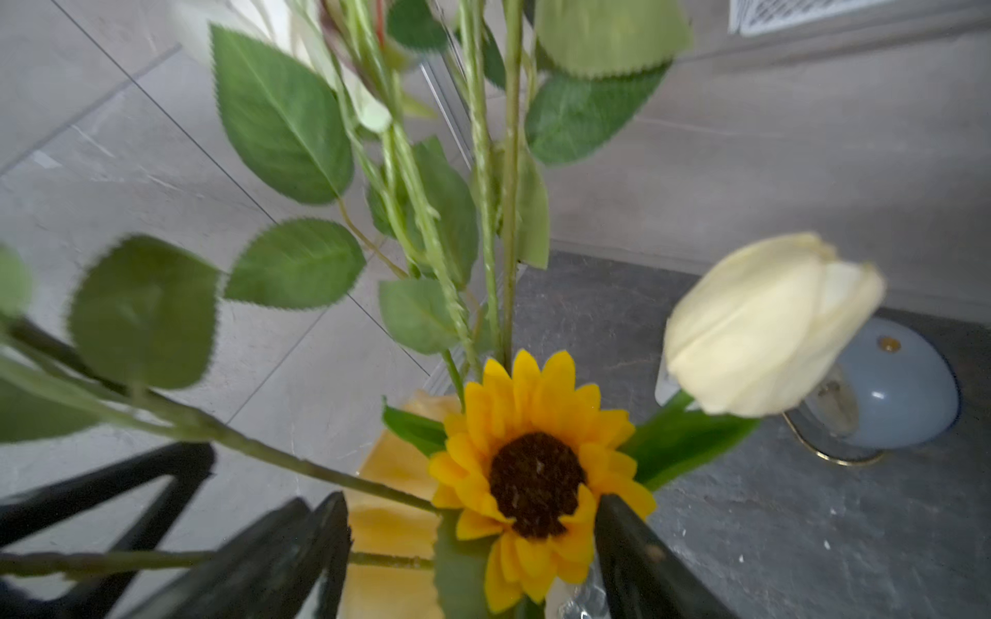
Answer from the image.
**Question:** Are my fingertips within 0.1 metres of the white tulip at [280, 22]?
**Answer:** No

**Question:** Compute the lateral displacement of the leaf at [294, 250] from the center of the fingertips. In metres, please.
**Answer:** Left by 0.070 metres

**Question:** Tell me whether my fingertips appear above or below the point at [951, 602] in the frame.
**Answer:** Above

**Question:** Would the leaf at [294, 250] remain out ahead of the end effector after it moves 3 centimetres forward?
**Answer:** Yes

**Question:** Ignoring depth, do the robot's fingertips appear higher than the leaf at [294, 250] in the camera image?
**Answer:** No

